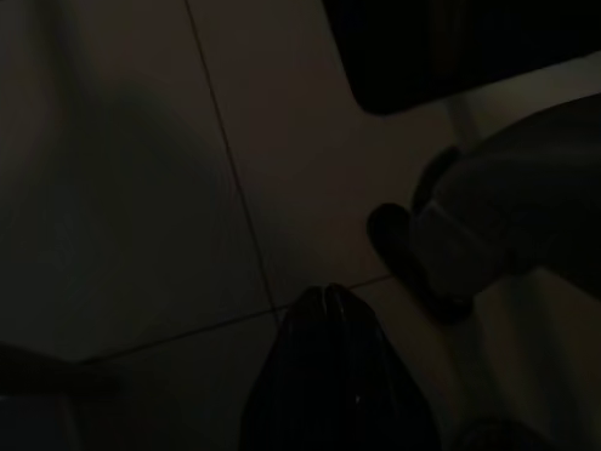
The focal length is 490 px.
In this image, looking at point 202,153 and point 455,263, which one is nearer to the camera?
point 455,263

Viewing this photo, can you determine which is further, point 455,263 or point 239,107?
point 239,107

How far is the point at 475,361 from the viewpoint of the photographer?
69.7 cm

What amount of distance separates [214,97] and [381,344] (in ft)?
2.348

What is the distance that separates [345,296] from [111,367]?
0.702 meters

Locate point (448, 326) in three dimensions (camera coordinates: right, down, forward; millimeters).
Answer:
(215, 148, 703)

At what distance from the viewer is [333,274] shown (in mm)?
717

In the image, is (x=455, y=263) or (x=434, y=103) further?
(x=434, y=103)

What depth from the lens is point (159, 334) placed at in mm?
709

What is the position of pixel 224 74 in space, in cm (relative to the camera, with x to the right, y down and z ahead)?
(-12.0, -23.4, 75.7)

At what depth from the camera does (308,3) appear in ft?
2.526

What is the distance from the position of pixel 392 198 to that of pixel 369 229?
6.5cm

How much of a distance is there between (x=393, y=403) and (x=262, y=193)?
667 millimetres

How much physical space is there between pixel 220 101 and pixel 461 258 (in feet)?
1.644

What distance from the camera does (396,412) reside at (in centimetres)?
7.3

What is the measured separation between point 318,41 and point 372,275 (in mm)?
372

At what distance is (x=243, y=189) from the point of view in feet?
2.409

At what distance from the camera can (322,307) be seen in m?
0.095

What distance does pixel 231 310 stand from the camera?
0.712m

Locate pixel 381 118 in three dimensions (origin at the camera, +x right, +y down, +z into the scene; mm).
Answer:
(123, -163, 746)

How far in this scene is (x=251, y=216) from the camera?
0.729 m
